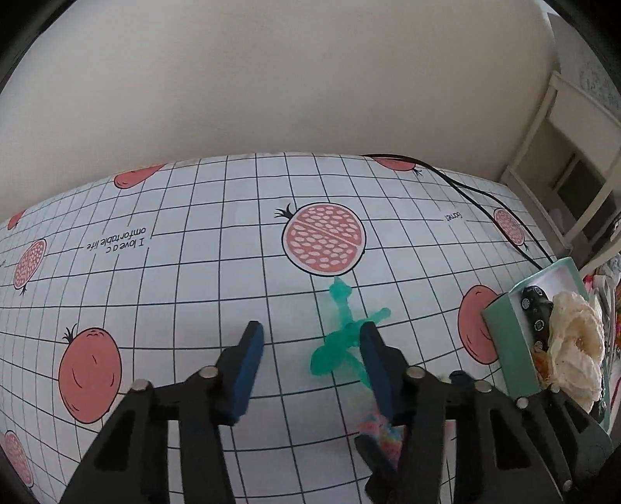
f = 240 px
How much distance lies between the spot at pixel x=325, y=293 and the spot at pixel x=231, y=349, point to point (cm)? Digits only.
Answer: 7.2
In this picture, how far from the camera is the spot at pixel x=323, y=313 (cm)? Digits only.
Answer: 14.1
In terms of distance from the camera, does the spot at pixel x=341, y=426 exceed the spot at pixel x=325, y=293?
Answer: no
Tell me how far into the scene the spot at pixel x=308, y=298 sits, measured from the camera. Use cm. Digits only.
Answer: 14.5
